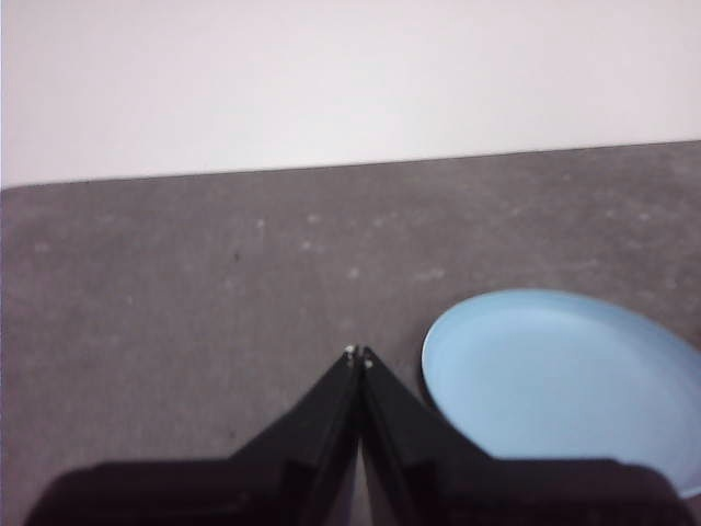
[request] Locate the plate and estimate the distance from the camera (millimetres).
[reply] [564, 384], 367 millimetres
